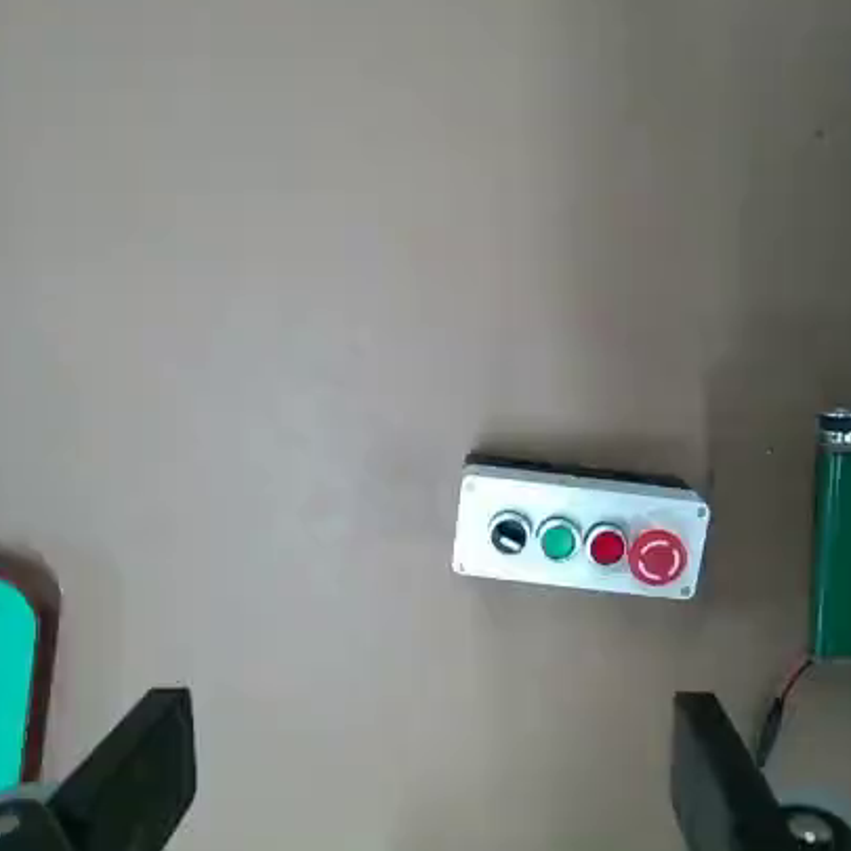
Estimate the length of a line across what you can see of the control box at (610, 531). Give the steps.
Physical span ≈ 16.8 cm
Opposite edges: (459, 514), (703, 542)
Span in pixels = √((703 − 459)² + (542 − 514)²) = 246 px
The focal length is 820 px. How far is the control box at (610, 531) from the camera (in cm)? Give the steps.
Distance = focal length × physical span / span in pixels = 820 × 16.8 / 246 = 56.0 cm
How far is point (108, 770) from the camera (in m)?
0.113
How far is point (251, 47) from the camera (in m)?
0.555
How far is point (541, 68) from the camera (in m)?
0.559
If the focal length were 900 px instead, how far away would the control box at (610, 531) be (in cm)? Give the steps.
Distance = focal length × physical span / span in pixels = 900 × 16.8 / 246 = 61.5 cm
